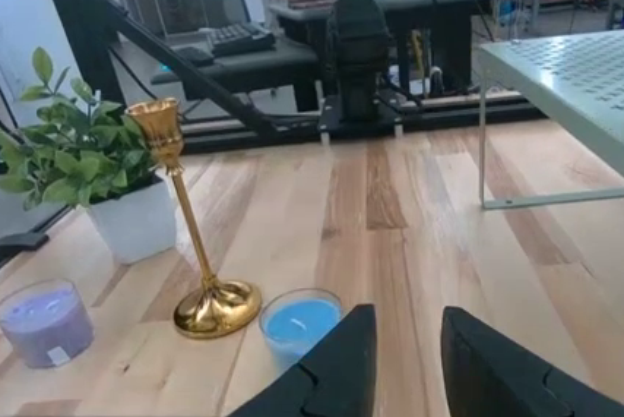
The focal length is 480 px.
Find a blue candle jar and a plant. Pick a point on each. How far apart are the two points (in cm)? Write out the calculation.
Blue candle jar: pixel (300, 315), depth ≈ 29.4 cm
Plant: pixel (79, 161), depth ≈ 36.1 cm
Difference in the image plane ≈ 20.7 cm
Depth difference = 36.1 − 29.4 = 6.7 cm
Distance = √(difference in the image plane² + depth difference²) = √(20.7² + 6.7²) = 21.8 cm
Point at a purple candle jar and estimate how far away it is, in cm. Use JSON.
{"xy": [40, 315], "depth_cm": 33.1}
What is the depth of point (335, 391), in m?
0.067
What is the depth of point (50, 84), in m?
0.391
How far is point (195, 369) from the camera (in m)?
0.318
